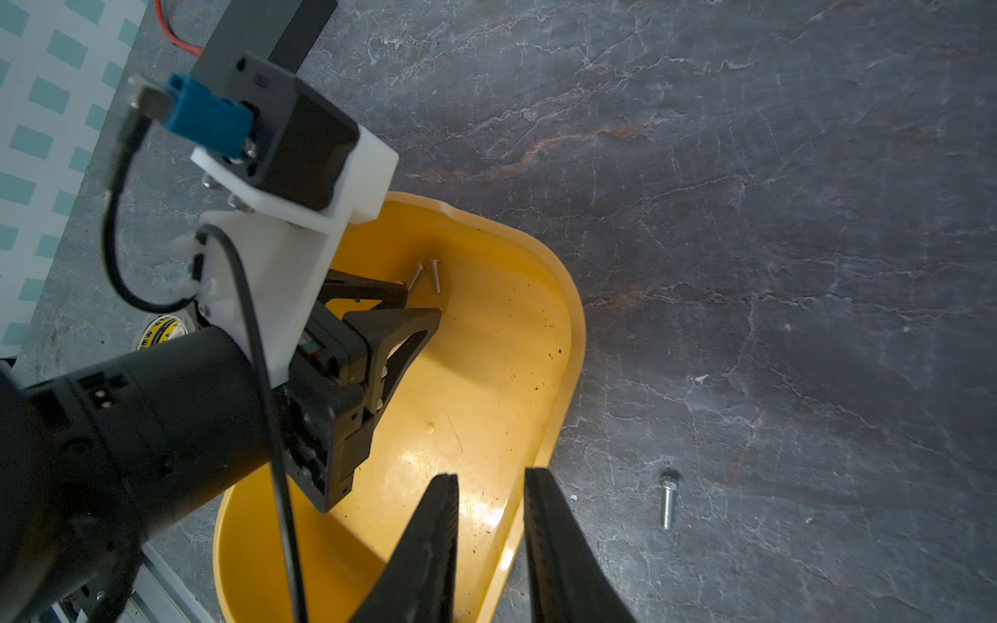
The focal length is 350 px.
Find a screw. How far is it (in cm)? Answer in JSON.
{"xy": [670, 483], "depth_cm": 18.4}
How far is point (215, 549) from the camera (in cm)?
19.4
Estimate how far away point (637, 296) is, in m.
0.20
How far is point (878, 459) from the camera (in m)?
0.16
